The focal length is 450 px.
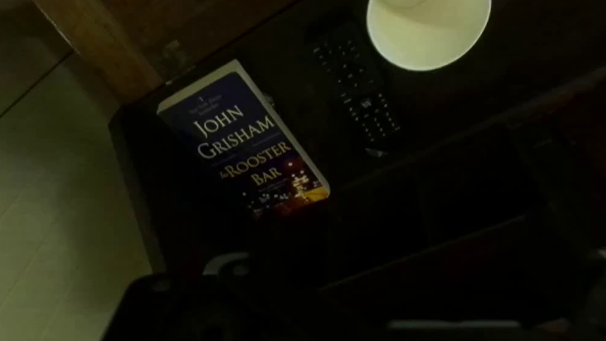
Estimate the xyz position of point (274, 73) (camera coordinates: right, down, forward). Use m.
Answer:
(-0.030, -0.104, 0.480)

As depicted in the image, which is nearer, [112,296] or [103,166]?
[112,296]

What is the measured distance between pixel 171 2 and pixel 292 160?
0.669 ft

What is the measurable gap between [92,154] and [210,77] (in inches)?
27.00

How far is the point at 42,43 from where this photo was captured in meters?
1.057

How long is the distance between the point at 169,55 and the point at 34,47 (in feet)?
2.408

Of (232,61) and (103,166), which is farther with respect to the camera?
(103,166)

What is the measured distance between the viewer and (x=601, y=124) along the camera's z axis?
0.437m

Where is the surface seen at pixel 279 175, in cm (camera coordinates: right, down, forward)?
(-2.7, 0.5, 52.4)

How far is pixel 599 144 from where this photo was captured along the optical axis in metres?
0.424

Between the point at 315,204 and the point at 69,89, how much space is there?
2.521 feet

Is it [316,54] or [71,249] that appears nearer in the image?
[316,54]

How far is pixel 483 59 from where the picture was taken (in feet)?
1.500

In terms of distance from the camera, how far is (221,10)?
0.443 meters

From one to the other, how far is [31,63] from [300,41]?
806mm

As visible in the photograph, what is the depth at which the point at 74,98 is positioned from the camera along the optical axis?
1050mm

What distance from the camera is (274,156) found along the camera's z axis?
0.508 metres

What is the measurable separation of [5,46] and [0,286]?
0.518 metres

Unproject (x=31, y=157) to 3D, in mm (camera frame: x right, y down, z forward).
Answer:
(-522, -25, 883)

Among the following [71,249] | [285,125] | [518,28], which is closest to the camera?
[518,28]

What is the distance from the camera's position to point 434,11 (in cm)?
38.5

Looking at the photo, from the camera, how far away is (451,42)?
0.351m

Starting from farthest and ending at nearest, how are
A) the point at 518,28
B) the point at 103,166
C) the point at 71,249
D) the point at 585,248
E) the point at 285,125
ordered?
the point at 103,166
the point at 71,249
the point at 285,125
the point at 518,28
the point at 585,248
